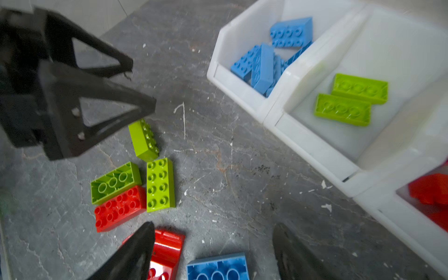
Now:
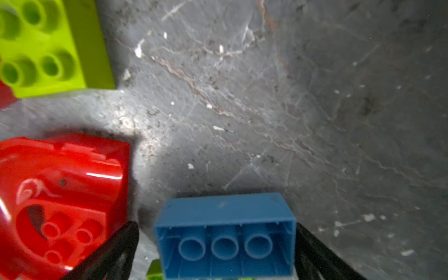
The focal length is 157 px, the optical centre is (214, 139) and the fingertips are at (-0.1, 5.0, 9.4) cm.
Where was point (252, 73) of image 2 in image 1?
[225, 197]
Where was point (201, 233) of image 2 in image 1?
[207, 271]
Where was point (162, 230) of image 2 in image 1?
[190, 268]
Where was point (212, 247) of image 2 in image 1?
[211, 279]
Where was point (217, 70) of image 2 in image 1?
[212, 197]
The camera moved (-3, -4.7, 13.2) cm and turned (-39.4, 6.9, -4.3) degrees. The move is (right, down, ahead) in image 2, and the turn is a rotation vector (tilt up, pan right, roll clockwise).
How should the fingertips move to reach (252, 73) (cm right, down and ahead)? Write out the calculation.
Match in image 1: (225, 197)
Lens distortion: small
Corrected for the turn = (225, 197) rotated by (39.4, -6.9, 4.3) degrees = (205, 84)
Parallax in x = 205 − 252 = -47 px
Pixels from centre = 205 − 214 = -9 px
Depth = (focal length × move right − pixels from centre × move ahead) / parallax = (157 × (-3) − (-9) × 13.2) / (-47) = (-471 − (-118.8)) / (-47) = -352.2 / (-47) = 7.5 cm
Right of the camera = (x − centre x) × depth / focal length = (252 − 214) × 7.5 / 157 = 1.8 cm
Down from the camera = (y − centre y) × depth / focal length = (73 − 139) × 7.5 / 157 = -3.2 cm
From the fingertips = (right, down, depth) − fingertips = (1.8, -3.2, 7.5) − (-0.1, 5.0, 9.4) = (1.9, -8.2, -1.9) cm
Is that point where the fingertips would close? no
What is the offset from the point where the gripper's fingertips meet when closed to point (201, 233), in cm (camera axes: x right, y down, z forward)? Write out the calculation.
Match in image 1: (207, 271)
Lens distortion: small
Corrected for the turn = (207, 271) rotated by (39.4, -6.9, 4.3) degrees = (187, 140)
Parallax in y = 140 − 233 = -93 px
Pixels from centre = 140 − 139 = 1 px
Depth = (focal length × move down − pixels from centre × move ahead) / parallax = (157 × (-4.7) − 1 × 13.2) / (-93) = (-737.9 − 13.2) / (-93) = -751.1 / (-93) = 8.1 cm
Right of the camera ≈ -0.6 cm
Down from the camera ≈ 4.5 cm
From the fingertips = (right, down, depth) − fingertips = (-0.6, 4.5, 8.1) − (-0.1, 5.0, 9.4) = (-0.5, -0.5, -1.3) cm
Is that point where the fingertips would close? maybe
